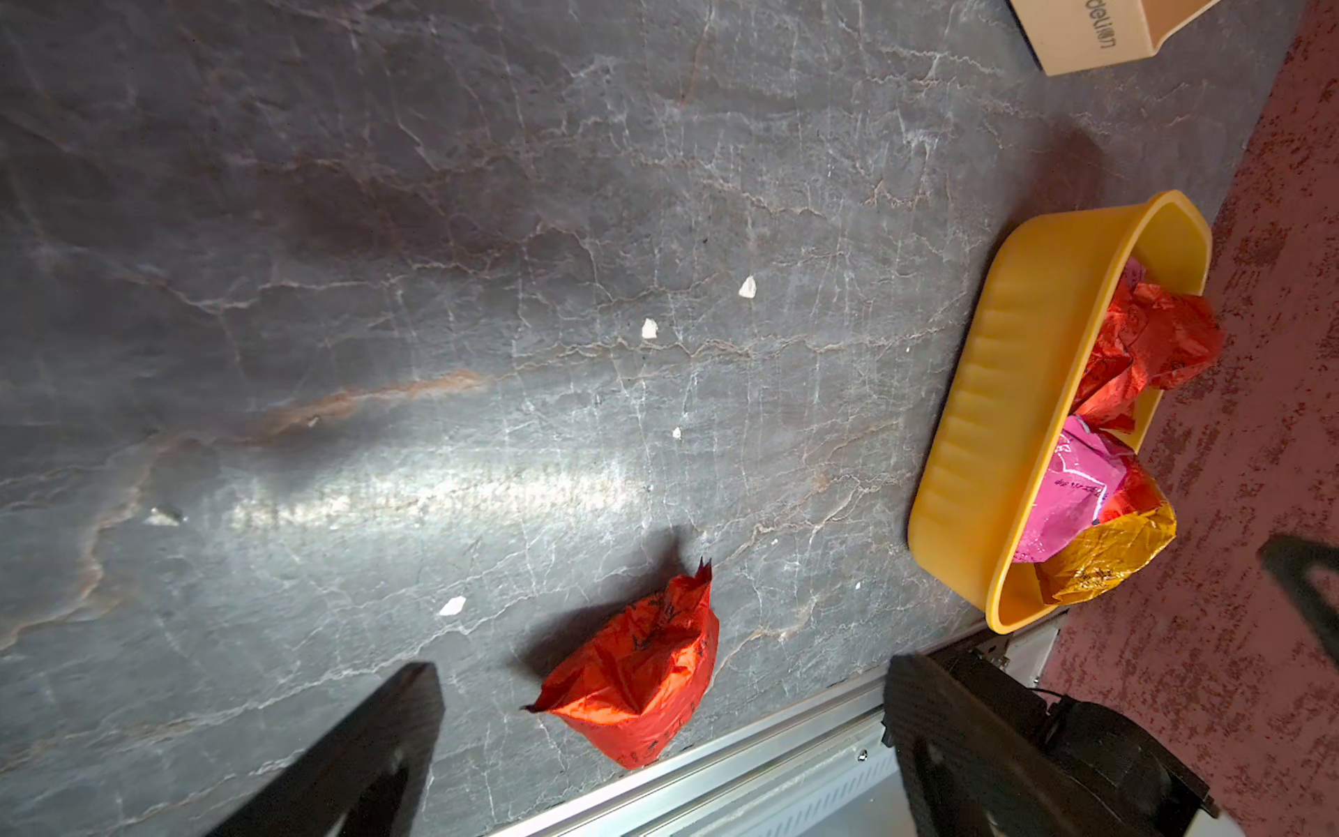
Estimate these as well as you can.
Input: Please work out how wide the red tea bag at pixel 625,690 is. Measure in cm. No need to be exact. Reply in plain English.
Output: It's about 5 centimeters across.
